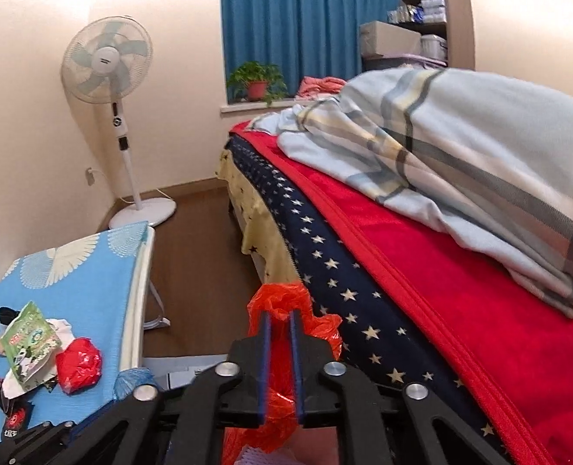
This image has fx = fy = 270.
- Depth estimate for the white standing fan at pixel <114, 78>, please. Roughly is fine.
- Roughly 0.9m
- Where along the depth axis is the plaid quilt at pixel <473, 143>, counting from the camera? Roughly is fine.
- Roughly 0.2m
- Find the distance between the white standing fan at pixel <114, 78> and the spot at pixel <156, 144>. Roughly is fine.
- Roughly 0.5m
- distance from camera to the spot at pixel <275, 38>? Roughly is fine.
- Roughly 1.7m
